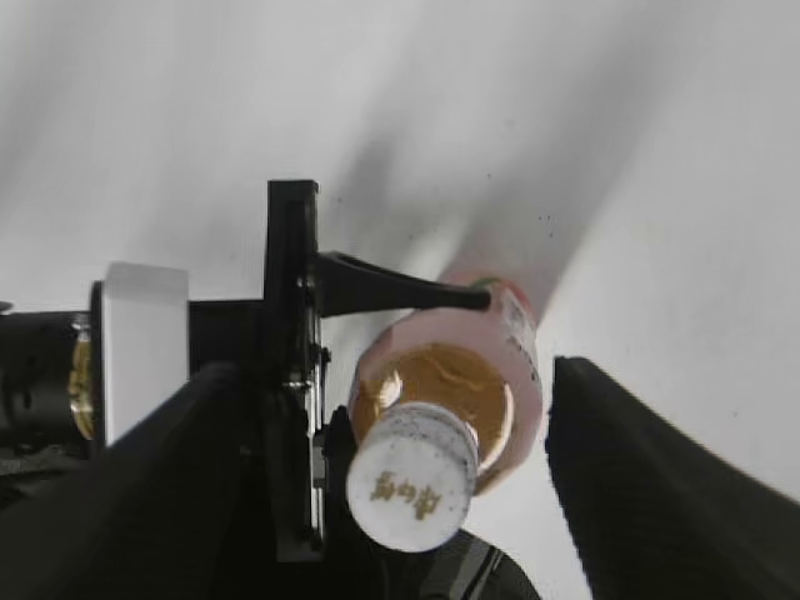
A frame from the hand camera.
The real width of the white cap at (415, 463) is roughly 27 mm.
